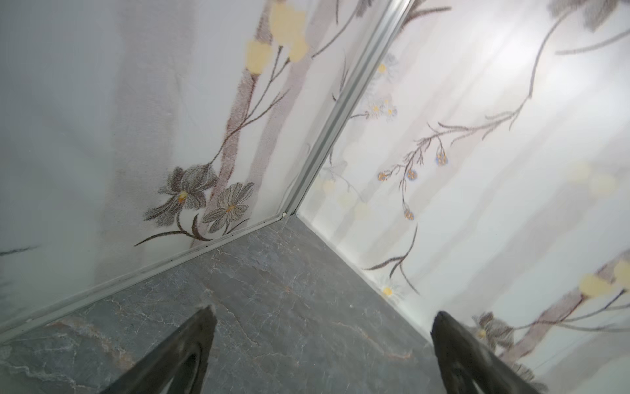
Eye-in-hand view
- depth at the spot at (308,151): 20.5 in
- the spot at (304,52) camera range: 12.9 in
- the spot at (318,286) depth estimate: 16.6 in
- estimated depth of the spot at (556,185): 15.2 in
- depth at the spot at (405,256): 20.1 in
